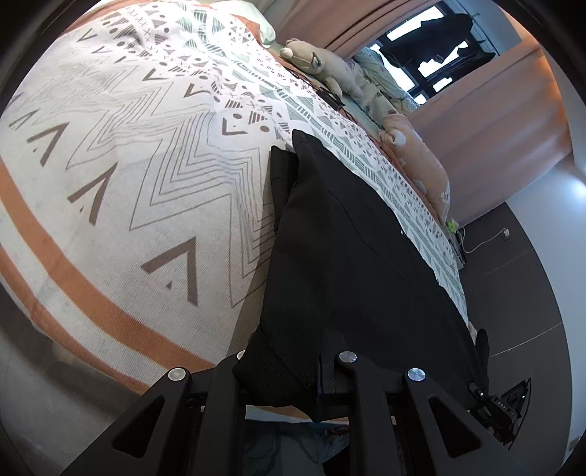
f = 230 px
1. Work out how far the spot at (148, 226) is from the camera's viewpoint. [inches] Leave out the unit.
4.7
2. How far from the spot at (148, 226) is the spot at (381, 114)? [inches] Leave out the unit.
68.5
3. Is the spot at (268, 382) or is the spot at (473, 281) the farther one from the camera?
spot at (473, 281)
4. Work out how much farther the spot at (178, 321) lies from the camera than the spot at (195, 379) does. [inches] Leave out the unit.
1.7
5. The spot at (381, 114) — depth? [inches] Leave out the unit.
52.4
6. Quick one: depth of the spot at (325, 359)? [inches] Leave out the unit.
3.4
